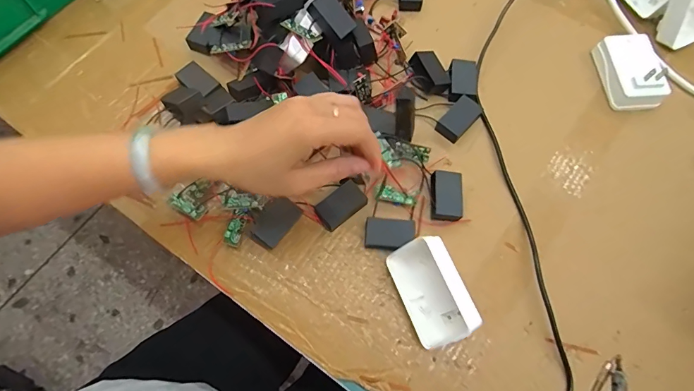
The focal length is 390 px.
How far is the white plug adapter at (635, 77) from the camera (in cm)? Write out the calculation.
Endpoints: (617, 35), (645, 109)
Physical size ≈ 9.1 cm
Apparent size = √((645 - 617)² + (109 - 35)²) = 79 px
Distance = focal length × physical size / apparent size = 390 × 9.1 / 79 = 44.9 cm
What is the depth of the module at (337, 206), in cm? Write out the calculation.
Endpoints: (320, 220), (361, 189)
Physical size ≈ 5.3 cm
Apparent size = √((361 - 320)² + (220 - 189)²) = 51 px
Distance = focal length × physical size / apparent size = 390 × 5.3 / 51 = 40.5 cm
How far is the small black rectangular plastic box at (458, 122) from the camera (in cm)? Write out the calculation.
Endpoints: (475, 101), (442, 136)
Physical size ≈ 5.3 cm
Apparent size = √((475 - 442)² + (136 - 101)²) = 48 px
Distance = focal length × physical size / apparent size = 390 × 5.3 / 48 = 43.1 cm
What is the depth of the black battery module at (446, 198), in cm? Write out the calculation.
Endpoints: (446, 170), (447, 220)
Physical size ≈ 5.2 cm
Apparent size = √((447 - 446)² + (220 - 170)²) = 50 px
Distance = focal length × physical size / apparent size = 390 × 5.2 / 50 = 40.6 cm
